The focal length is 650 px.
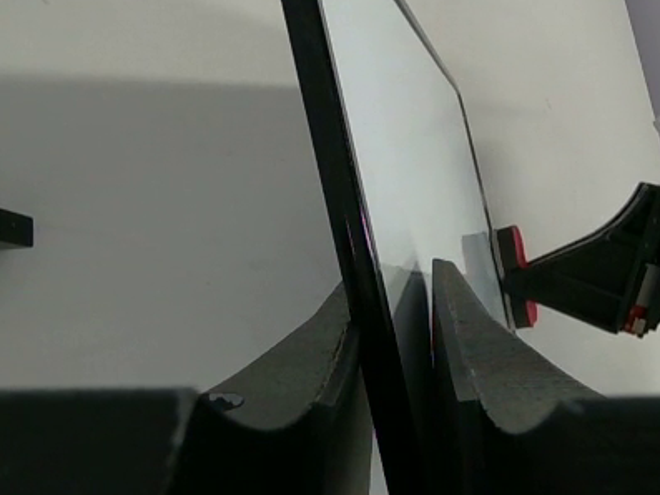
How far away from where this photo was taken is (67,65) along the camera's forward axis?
323 millimetres

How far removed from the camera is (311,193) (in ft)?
1.323

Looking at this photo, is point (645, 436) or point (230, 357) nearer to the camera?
point (645, 436)

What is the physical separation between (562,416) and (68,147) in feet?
1.037

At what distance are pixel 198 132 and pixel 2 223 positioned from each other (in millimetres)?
121

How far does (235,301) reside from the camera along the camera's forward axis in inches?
14.05

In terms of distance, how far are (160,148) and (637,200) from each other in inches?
11.51

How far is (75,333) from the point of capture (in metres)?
0.304

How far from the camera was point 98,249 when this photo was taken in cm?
31.7

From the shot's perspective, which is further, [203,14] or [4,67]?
[203,14]

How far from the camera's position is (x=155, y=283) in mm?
331

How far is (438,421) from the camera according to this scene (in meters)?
0.121

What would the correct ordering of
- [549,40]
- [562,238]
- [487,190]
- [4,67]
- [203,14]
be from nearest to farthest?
[4,67]
[203,14]
[487,190]
[562,238]
[549,40]

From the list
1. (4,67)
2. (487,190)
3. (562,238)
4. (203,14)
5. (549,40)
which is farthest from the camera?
(549,40)

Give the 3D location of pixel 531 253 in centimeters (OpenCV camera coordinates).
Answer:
(17.5, 0.5, 55.3)

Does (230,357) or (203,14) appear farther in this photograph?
(203,14)

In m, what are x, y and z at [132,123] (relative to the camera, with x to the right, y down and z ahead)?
(-0.099, -0.063, 0.338)

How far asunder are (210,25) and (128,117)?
81 millimetres

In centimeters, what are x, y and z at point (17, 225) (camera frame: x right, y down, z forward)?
(-12.4, -1.0, 27.7)

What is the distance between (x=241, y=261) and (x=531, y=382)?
0.293 metres

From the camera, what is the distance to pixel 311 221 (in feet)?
1.308

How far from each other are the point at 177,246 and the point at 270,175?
7.4 centimetres

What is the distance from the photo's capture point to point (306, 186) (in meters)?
0.402
